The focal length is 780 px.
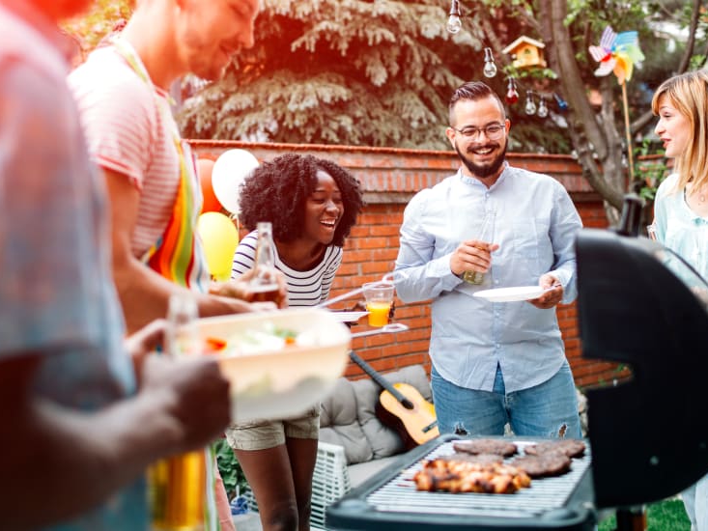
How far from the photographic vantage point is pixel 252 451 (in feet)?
10.1

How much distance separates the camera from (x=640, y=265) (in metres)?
1.56

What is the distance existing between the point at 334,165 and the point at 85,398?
3.36 metres

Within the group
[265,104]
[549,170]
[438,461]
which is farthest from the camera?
[265,104]

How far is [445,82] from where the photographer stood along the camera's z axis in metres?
9.91

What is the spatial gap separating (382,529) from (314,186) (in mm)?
2355

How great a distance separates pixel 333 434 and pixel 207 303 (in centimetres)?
390

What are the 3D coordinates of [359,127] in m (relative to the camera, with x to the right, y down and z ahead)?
(0.07, -1.68, 9.58)

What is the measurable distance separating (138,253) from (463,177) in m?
2.27

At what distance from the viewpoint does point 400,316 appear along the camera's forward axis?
21.2 feet

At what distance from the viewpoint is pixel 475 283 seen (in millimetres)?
3219

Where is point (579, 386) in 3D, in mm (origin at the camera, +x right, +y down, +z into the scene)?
(2152, 1160, 7539)

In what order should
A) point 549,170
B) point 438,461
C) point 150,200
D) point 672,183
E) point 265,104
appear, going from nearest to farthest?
point 150,200 < point 438,461 < point 672,183 < point 549,170 < point 265,104

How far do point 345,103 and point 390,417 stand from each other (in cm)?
499

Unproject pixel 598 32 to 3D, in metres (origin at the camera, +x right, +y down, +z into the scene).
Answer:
(3.10, -2.96, 9.99)

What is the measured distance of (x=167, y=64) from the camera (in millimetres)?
1603

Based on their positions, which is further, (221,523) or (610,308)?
(221,523)

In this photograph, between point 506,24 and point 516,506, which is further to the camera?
point 506,24

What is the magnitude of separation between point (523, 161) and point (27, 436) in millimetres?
7110

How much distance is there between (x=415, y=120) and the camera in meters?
9.62

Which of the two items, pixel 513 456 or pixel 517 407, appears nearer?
pixel 513 456

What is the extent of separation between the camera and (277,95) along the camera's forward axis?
9.30 metres

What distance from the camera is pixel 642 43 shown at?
1031 centimetres
